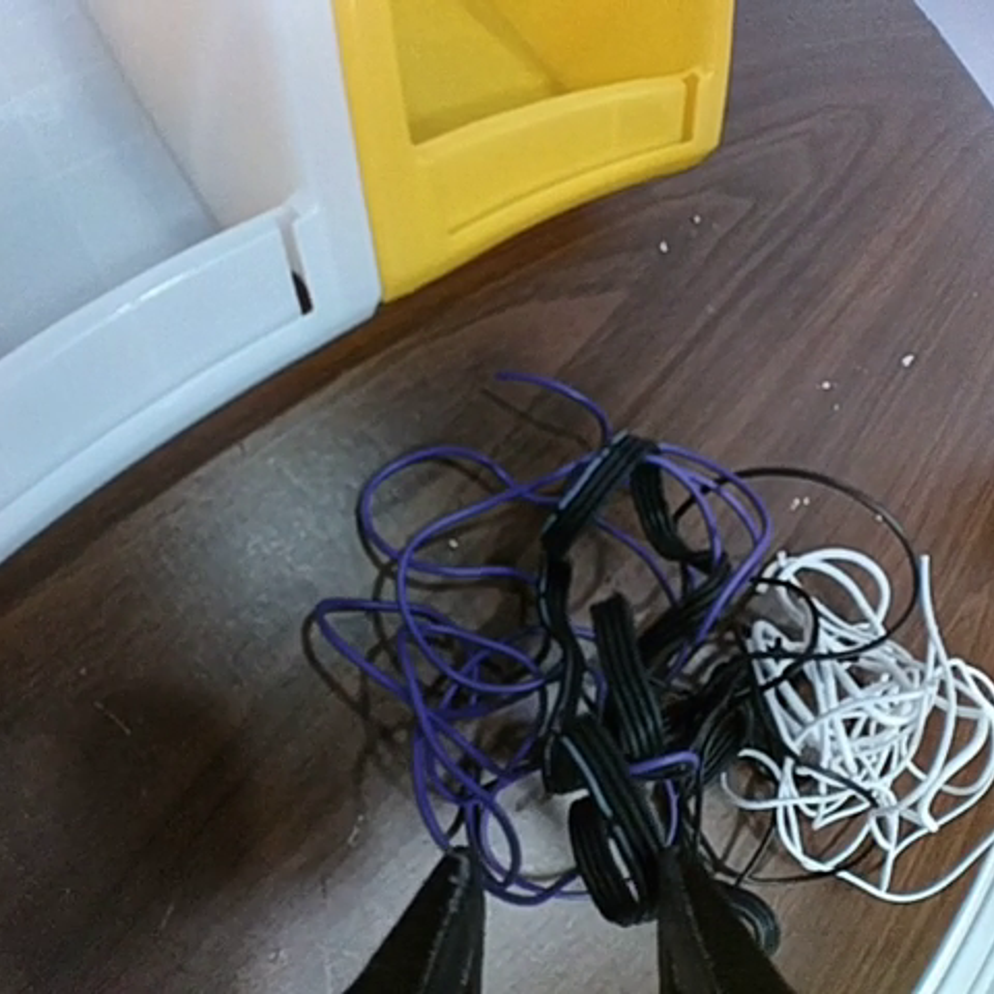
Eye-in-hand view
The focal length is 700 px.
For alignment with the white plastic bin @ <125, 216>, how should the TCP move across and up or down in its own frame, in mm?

To line the gripper up with the white plastic bin @ <125, 216> in its own frame, it should move 105 mm to the left and 97 mm up.

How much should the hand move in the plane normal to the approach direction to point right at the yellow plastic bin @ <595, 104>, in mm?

Go 5 mm to the right and 116 mm up.

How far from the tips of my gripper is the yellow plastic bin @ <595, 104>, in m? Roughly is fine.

About 0.16 m straight-line.

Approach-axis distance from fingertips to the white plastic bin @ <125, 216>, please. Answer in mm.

Roughly 84 mm ahead of the tips.

